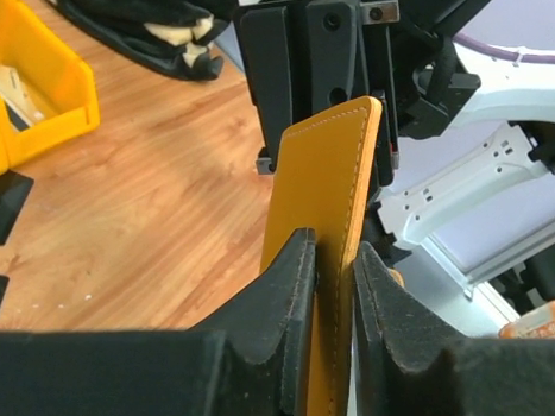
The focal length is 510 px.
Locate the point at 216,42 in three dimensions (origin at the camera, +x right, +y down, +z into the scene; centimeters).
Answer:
(-10.3, -28.9, 89.8)

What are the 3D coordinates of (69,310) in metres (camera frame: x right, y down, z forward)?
(-0.191, 0.095, 0.506)

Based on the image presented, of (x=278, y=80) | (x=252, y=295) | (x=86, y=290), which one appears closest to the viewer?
(x=252, y=295)

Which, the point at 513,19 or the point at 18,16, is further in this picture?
the point at 513,19

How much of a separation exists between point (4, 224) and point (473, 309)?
768mm

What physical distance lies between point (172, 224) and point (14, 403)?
0.604 metres

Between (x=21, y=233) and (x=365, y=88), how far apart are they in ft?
1.333

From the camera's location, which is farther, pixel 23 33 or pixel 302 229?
pixel 23 33

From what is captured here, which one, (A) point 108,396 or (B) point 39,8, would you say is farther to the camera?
(B) point 39,8

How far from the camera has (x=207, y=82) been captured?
2.675 ft

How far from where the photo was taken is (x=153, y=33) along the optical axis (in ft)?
2.399

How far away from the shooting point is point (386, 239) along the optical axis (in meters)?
0.613

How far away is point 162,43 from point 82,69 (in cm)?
20.3

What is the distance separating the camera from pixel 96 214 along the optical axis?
0.576 metres

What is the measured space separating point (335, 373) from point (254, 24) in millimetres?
165

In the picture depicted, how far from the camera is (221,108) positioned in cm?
80.3

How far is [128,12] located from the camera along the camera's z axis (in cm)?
69.7

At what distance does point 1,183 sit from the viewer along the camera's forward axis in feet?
1.750

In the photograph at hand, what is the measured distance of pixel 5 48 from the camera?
594 millimetres

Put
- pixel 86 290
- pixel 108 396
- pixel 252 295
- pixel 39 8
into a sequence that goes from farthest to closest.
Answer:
pixel 39 8 → pixel 86 290 → pixel 252 295 → pixel 108 396

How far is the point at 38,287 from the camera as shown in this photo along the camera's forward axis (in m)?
0.501

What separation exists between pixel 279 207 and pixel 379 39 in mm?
118

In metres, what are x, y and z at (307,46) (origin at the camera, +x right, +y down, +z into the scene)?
(0.014, -0.073, 0.228)
